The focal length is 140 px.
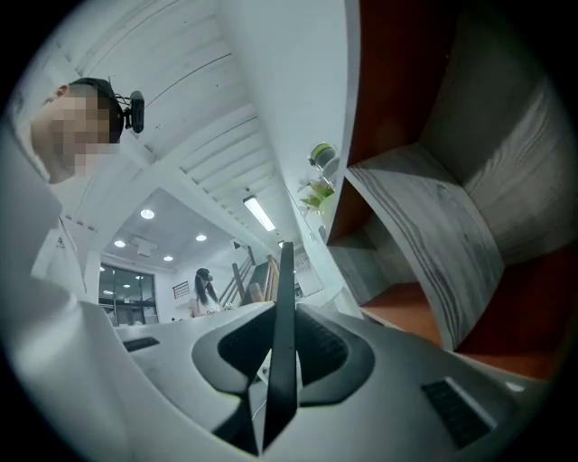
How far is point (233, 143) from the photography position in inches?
54.77

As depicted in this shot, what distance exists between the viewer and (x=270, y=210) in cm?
279.2

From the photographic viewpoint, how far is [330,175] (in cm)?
26.9

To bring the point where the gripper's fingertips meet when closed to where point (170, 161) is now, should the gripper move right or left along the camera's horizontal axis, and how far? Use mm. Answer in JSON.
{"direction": "left", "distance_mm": 1283}

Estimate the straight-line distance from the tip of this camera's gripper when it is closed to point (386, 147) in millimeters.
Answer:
182

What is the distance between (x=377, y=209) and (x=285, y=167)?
49.23 inches

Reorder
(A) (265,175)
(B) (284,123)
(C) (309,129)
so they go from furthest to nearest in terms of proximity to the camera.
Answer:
1. (A) (265,175)
2. (B) (284,123)
3. (C) (309,129)

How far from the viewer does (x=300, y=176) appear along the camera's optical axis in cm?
89.0

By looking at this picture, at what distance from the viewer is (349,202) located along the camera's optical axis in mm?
202

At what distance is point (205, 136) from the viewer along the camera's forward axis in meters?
1.062

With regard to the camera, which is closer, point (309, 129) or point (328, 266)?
point (309, 129)

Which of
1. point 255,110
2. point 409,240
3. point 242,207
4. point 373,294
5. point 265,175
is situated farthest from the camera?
point 242,207

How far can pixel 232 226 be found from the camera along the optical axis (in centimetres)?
235.4

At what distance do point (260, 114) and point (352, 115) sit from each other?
4.585ft

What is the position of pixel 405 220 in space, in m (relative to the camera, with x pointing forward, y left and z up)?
(0.095, -0.098, 0.008)

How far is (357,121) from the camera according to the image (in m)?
0.087

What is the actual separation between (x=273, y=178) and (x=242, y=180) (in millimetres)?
491

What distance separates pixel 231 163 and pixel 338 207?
1.836 metres

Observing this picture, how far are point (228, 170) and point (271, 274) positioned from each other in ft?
9.219

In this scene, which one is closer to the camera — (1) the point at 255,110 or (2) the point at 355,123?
(2) the point at 355,123

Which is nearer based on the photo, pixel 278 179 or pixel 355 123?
pixel 355 123

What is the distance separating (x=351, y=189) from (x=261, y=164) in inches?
75.88

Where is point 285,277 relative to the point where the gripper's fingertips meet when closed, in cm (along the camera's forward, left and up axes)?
(1.8, -0.4, 0.8)

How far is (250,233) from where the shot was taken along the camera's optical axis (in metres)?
3.047

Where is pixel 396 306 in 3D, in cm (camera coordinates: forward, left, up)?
(20.2, -20.8, -14.8)

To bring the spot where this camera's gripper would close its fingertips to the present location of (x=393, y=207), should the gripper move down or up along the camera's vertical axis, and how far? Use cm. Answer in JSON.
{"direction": "up", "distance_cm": 7.2}

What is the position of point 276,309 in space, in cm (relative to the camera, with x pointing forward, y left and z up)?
(10.0, 1.0, -6.3)
